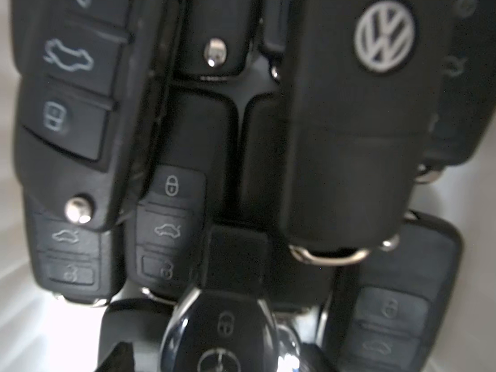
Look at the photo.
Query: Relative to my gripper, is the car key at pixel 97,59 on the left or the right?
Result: left
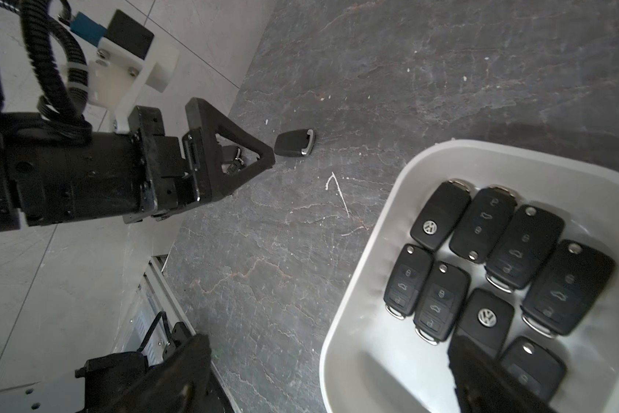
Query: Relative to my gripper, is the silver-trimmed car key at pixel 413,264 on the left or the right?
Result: right
